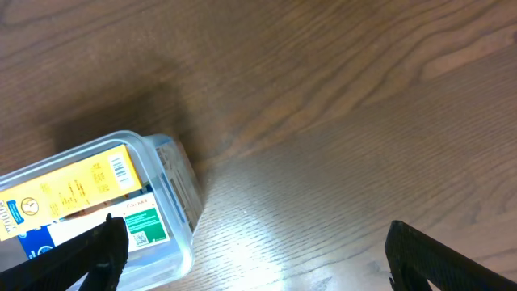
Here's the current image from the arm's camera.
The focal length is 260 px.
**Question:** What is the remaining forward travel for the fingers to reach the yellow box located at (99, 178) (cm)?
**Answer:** 11.3 centimeters

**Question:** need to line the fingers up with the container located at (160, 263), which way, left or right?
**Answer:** Left

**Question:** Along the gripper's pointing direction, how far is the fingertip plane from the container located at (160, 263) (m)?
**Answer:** 0.112 meters

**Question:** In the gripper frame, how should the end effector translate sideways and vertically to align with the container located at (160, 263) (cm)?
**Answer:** Left: 9.5 centimeters and down: 14.2 centimeters

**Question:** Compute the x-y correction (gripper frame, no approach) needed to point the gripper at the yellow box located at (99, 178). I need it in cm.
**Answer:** Left: 13.1 centimeters and down: 4.5 centimeters

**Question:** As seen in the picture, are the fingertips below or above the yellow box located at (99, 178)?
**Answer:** Below

